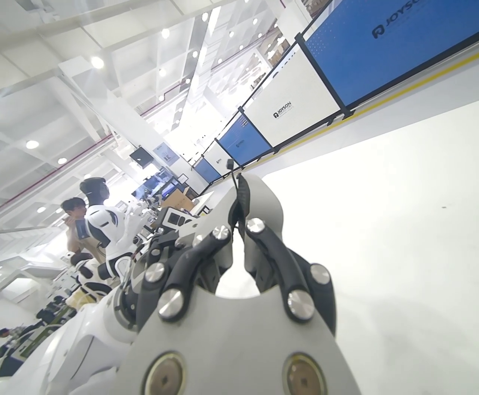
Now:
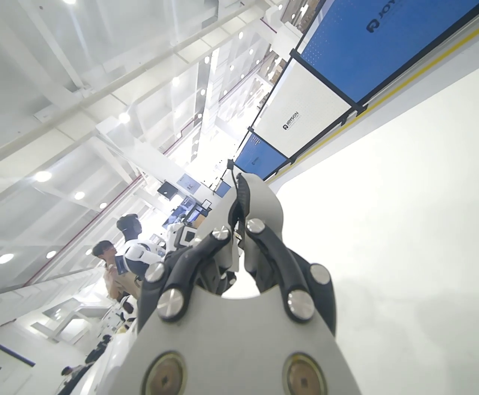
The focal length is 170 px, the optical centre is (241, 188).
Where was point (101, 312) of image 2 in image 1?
[53, 273]
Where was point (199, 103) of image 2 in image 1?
[189, 66]
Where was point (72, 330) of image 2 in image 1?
[15, 289]
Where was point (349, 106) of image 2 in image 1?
[338, 108]
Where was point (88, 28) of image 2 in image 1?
out of view
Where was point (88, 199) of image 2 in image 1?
[43, 151]
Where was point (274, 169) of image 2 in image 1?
[257, 155]
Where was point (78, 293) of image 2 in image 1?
[25, 252]
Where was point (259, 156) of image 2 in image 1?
[244, 140]
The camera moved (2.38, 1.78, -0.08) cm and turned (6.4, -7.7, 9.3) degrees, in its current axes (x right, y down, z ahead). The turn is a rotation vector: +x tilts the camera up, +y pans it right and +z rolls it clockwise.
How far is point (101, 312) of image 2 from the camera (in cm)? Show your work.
Match in image 1: (53, 273)
Lens distortion: too large to triangulate
Depth ≈ 473.8 cm
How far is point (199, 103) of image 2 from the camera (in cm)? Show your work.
Match in image 1: (189, 66)
Lens distortion: small
With the camera's turn undone = (189, 66) rotated by (-6.4, 7.7, -9.3) degrees = (200, 103)
Disparity in x = 200 − 199 = 1 px, too small to triangulate
Depth ≈ 623.3 cm
